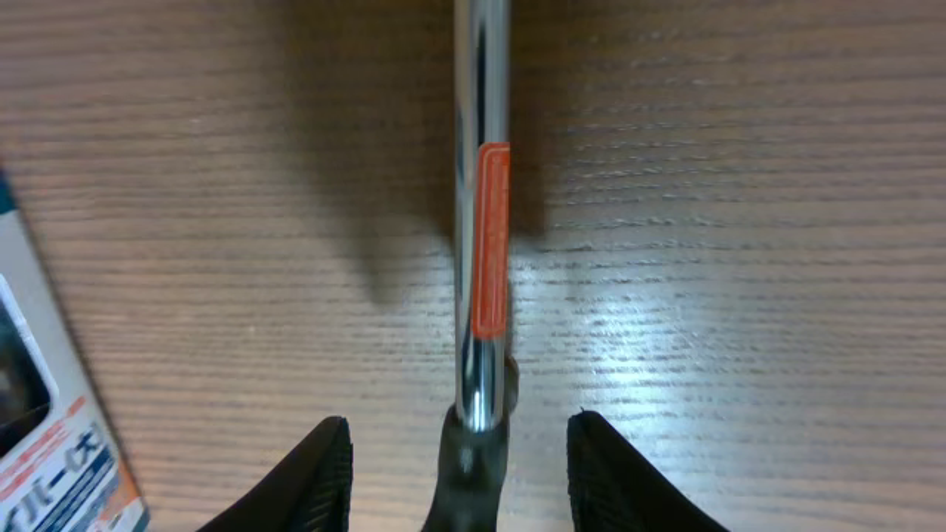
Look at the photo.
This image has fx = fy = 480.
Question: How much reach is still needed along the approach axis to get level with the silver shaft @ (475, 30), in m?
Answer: 0.013 m

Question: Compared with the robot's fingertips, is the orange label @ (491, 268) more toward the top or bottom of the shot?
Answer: top

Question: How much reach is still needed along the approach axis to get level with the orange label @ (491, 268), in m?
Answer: 0.006 m

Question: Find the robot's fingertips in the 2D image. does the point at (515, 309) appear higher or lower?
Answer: higher

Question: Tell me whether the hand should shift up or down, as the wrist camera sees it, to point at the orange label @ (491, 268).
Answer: up

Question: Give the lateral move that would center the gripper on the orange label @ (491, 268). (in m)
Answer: right: 0.004 m

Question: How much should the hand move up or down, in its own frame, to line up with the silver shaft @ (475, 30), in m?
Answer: up: 0.073 m

